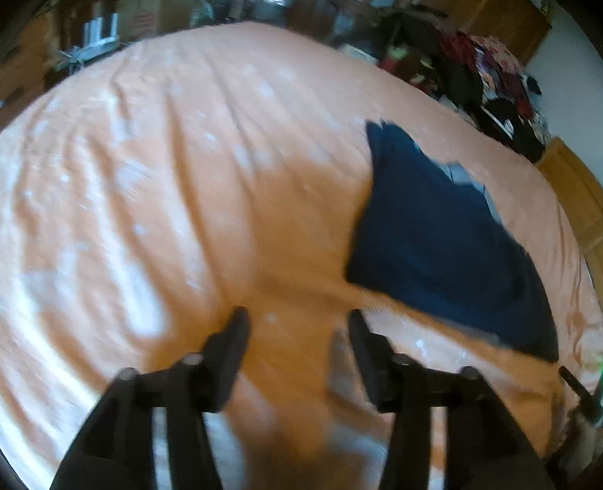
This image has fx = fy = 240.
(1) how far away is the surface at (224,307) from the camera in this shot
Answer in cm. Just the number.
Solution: 13.2
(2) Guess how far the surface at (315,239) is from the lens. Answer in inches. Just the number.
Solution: 7.2
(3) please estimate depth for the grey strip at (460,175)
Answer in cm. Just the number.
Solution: 38.7
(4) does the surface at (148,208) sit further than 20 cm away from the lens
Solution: nope
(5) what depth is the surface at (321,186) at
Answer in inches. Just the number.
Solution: 8.6
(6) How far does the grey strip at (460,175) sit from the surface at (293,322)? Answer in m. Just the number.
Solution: 0.445
